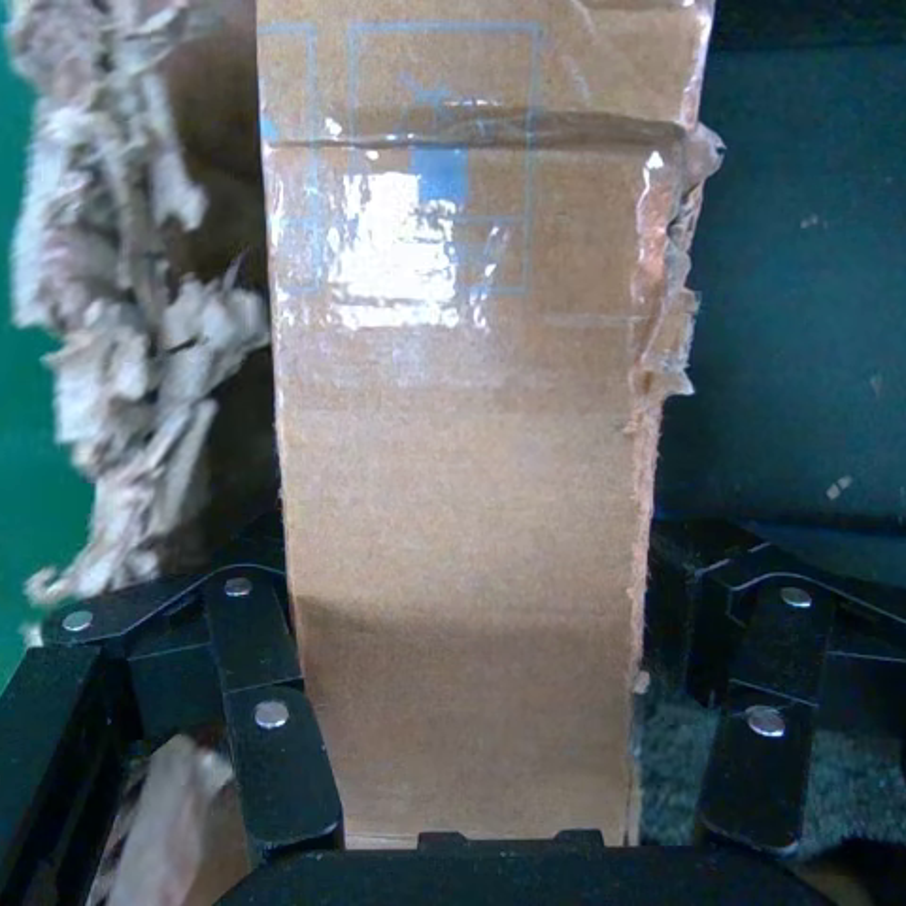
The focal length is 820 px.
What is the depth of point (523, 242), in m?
0.107
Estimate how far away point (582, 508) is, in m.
0.115
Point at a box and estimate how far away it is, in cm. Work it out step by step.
Pixel: (457, 470)
Opposite edges: (276, 423), (657, 423)
Span in the image = 657 - 276 = 381 px
Physical span ≈ 5.3 cm
Depth = focal length × physical span / span in the image = 820 × 5.3 / 381 = 11.4 cm
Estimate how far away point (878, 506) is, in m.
0.294
